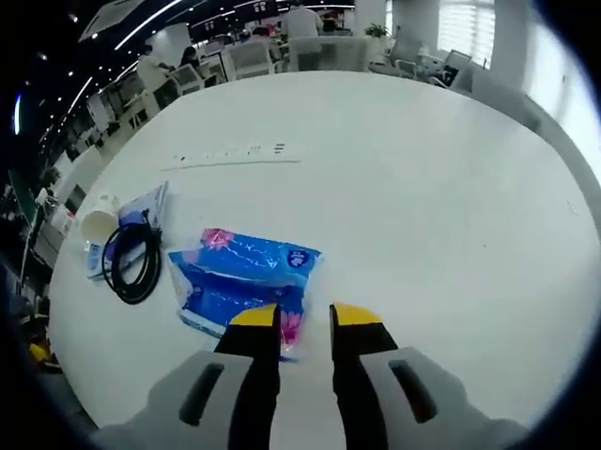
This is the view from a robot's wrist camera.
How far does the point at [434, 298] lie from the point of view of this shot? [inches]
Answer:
5.9
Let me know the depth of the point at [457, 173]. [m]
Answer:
0.237
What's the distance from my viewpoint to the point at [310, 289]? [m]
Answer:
0.172
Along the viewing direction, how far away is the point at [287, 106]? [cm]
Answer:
39.7
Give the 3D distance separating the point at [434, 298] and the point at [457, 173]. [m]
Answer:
0.209
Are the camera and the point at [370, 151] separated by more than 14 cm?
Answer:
Yes.
